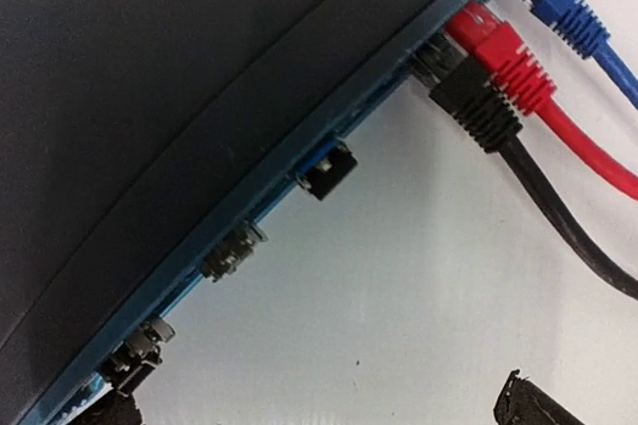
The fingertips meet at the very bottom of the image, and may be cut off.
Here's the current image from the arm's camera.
> How far must I translate sideways so my jaws align with the plugs at (507, 57)? In cm, please. Round it.
5 cm to the right.
> How far must I translate sideways so my jaws align with the switch at (184, 94)? In cm, please. Round it.
3 cm to the left.
> Depth reading at the plugs at (507, 57)? In cm, please. Round it.
Roughly 9 cm.
> With 3.9 cm more along my pointing direction, would I still be short of the switch at (184, 94)?
No.
